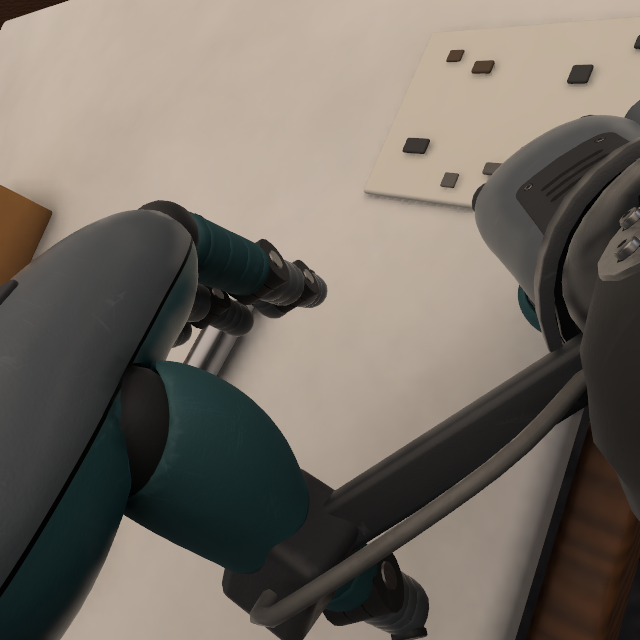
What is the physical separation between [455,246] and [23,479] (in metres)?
0.31

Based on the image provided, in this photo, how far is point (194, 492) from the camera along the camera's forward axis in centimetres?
9.8

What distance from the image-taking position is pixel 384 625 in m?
0.15

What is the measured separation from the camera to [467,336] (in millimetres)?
328

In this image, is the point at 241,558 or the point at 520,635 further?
the point at 520,635

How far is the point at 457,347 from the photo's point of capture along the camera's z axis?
329 mm

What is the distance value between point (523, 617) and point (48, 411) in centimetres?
114.1

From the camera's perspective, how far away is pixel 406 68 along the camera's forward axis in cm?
42.5

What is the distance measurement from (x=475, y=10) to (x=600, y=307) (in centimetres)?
41.0

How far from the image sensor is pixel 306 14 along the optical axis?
51.8 cm

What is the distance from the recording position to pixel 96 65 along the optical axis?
0.74 metres

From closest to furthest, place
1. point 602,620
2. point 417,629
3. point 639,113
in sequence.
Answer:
point 417,629 → point 639,113 → point 602,620

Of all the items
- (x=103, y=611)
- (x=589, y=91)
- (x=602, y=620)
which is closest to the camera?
(x=602, y=620)

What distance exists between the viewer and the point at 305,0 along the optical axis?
0.53 m

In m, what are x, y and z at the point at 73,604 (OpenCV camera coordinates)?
(-0.033, 0.039, 0.078)

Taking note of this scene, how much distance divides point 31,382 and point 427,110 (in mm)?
365

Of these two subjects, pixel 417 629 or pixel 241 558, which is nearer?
pixel 241 558

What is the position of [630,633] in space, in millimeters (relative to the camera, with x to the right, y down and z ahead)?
(500, 504, 927)

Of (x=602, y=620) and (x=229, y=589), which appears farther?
(x=602, y=620)

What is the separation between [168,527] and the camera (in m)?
0.10

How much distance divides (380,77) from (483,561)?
34.2cm

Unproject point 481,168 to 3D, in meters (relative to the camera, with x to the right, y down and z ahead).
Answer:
(0.099, -0.093, 0.354)

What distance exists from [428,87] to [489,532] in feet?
0.95
